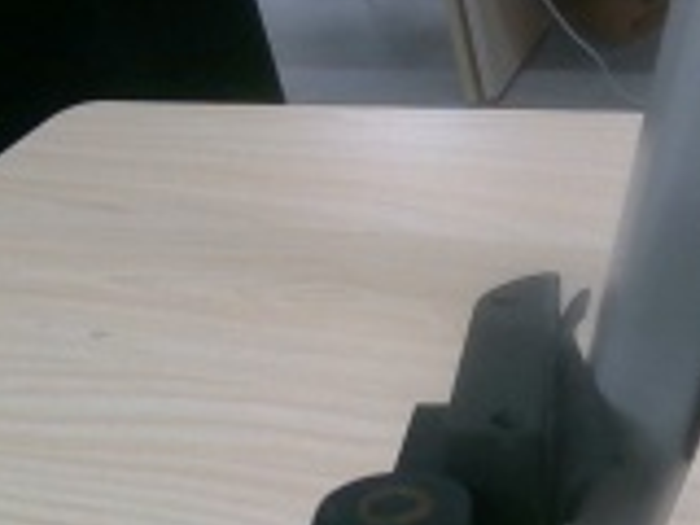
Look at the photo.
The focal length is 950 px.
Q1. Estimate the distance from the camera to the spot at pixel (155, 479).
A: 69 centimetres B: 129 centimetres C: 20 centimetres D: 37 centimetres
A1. D: 37 centimetres

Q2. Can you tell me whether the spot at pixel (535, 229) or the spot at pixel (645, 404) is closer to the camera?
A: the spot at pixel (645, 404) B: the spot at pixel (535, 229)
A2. A: the spot at pixel (645, 404)

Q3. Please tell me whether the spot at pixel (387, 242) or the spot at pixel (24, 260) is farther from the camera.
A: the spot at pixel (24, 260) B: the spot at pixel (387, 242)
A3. A: the spot at pixel (24, 260)

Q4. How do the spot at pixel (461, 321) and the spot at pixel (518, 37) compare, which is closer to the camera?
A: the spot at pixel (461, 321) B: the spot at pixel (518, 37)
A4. A: the spot at pixel (461, 321)

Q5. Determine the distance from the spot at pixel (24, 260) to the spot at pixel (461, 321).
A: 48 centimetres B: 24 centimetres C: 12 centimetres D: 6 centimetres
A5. B: 24 centimetres

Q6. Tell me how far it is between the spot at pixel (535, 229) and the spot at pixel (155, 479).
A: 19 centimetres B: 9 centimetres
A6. A: 19 centimetres

